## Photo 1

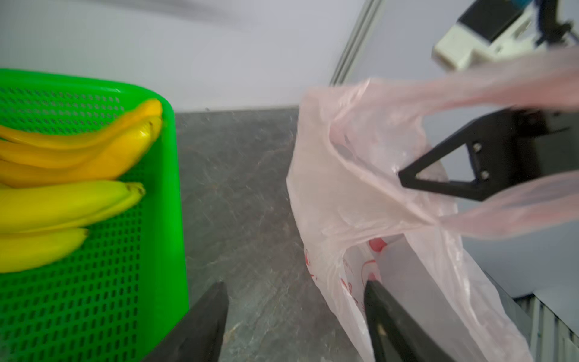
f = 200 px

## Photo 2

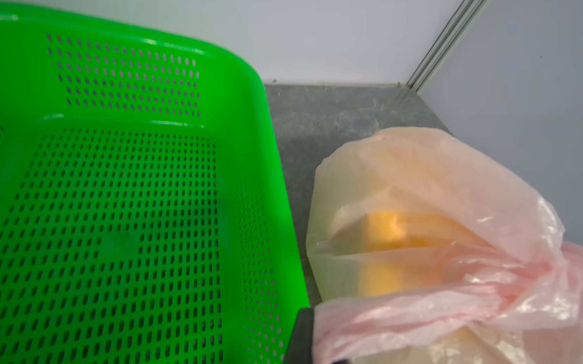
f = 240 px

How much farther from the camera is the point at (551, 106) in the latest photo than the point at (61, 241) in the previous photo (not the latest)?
239 millimetres
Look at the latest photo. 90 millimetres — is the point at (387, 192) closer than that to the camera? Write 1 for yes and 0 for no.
0
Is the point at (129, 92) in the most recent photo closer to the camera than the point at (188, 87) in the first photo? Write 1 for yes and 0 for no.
1
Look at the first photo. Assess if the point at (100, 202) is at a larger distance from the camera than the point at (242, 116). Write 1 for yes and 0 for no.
0
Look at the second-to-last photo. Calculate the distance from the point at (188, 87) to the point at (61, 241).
approx. 358 millimetres
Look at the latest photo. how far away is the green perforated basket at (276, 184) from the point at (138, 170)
approx. 177 millimetres
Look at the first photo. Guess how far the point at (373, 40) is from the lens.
approx. 601 millimetres
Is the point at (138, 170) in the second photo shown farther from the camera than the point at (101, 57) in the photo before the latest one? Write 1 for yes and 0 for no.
0
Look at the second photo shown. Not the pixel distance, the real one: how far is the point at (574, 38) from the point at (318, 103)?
approx. 476 millimetres
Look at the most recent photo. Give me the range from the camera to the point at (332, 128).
approx. 423 millimetres
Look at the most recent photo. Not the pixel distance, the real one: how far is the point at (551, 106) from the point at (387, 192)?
approx. 515 millimetres
